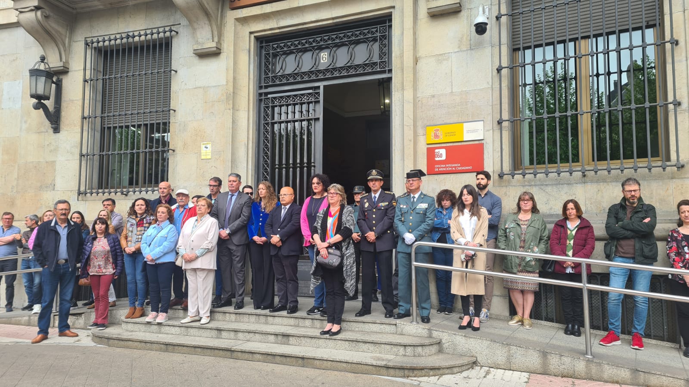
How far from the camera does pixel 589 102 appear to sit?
7039 millimetres

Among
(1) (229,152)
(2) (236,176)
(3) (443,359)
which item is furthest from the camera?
(1) (229,152)

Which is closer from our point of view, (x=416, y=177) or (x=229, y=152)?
(x=416, y=177)

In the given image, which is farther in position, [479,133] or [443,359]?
[479,133]

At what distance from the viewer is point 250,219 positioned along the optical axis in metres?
7.24

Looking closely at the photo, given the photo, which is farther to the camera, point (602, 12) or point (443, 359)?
point (602, 12)

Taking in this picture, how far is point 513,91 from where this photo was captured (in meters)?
7.47

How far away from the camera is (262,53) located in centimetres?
941

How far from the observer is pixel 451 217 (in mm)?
6586

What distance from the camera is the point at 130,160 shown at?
9.83 meters

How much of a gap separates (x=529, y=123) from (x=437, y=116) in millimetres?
1319

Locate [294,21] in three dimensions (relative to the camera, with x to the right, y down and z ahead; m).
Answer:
(-0.87, -3.01, 8.90)

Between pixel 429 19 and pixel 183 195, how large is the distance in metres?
4.67

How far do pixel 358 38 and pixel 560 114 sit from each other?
11.6 ft

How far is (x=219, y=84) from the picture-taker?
30.0ft

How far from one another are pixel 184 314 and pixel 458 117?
4.89m

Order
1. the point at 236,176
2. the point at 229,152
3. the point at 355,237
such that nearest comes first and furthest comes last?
the point at 355,237, the point at 236,176, the point at 229,152

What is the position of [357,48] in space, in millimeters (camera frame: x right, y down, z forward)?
(216, -2464, 8680)

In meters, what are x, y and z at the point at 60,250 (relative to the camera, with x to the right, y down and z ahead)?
(-3.94, 0.79, 7.10)

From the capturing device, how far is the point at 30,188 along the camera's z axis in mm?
10227

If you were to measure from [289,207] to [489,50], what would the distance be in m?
3.71

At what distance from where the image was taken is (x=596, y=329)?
6305 millimetres

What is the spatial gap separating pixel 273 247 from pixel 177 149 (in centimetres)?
367
